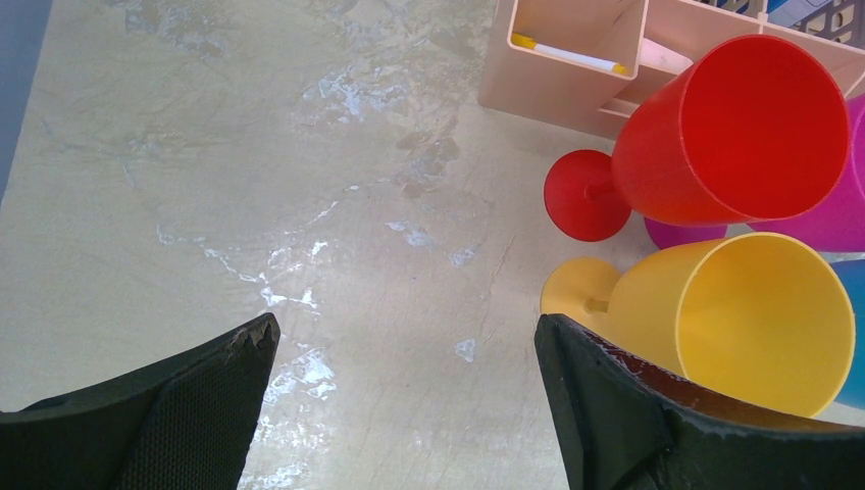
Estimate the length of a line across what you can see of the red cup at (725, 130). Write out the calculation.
Physical span ≈ 7.7 cm
Opposite edges: (718, 46), (734, 223)
Span in the image = sqrt((734 - 718)^2 + (223 - 46)^2) = 178 px
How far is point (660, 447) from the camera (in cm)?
7.9
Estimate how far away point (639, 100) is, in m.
0.325
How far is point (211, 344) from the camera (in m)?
0.112
